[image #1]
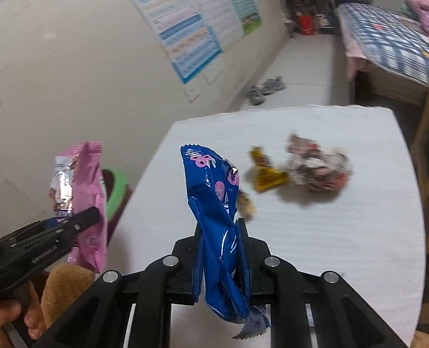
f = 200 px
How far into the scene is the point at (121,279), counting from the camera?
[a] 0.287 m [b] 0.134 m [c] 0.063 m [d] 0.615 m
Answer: c
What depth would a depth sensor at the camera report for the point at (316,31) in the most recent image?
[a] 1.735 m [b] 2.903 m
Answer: a
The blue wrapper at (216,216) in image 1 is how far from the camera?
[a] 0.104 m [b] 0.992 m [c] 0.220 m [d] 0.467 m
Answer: a
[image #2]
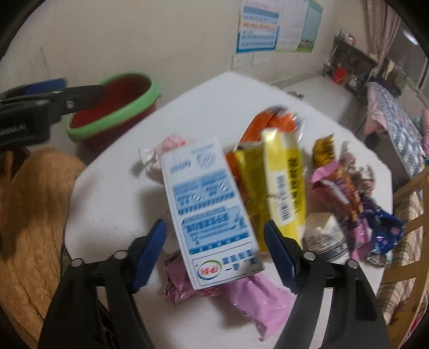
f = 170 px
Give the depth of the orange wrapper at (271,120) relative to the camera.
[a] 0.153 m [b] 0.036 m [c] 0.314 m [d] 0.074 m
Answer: a
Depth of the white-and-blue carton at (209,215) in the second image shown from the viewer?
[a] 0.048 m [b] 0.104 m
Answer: b
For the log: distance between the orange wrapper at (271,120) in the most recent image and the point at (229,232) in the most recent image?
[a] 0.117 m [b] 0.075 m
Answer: a
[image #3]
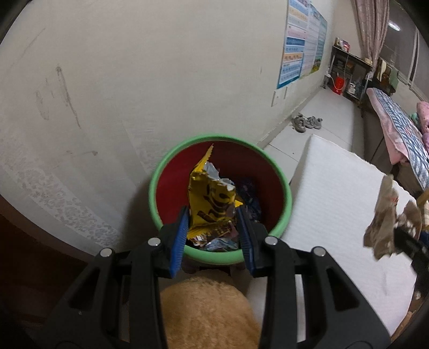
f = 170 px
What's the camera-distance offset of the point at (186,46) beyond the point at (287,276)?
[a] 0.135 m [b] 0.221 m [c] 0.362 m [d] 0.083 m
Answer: b
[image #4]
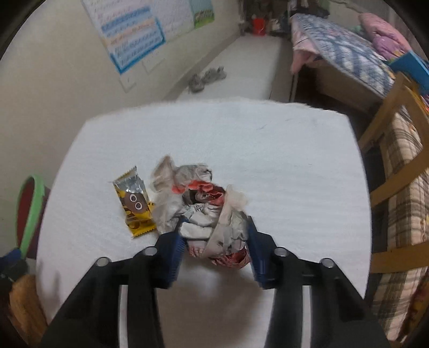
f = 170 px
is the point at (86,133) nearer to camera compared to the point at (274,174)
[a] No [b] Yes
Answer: a
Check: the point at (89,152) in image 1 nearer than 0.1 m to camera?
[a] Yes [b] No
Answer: b
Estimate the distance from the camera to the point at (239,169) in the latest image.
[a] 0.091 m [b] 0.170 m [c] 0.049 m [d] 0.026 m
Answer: b
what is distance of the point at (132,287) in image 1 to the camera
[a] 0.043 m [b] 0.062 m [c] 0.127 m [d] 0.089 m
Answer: b
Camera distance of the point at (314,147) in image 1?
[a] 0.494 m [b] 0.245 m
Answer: b
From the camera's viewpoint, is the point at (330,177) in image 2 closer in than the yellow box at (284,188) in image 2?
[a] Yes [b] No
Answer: b
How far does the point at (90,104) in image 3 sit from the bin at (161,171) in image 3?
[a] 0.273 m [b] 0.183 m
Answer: b
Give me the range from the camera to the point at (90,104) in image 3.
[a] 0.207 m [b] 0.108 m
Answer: a
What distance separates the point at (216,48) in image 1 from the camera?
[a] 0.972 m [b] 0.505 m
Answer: a
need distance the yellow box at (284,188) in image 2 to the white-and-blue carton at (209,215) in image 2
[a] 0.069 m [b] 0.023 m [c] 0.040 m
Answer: a
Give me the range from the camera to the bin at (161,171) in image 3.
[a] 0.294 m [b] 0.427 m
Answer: a
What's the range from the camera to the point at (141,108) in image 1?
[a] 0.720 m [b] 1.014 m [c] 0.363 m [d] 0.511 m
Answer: a
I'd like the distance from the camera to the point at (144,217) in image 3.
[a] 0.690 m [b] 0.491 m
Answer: b
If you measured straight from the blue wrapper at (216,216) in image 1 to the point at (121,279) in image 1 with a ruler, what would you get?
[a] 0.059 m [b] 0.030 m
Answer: a
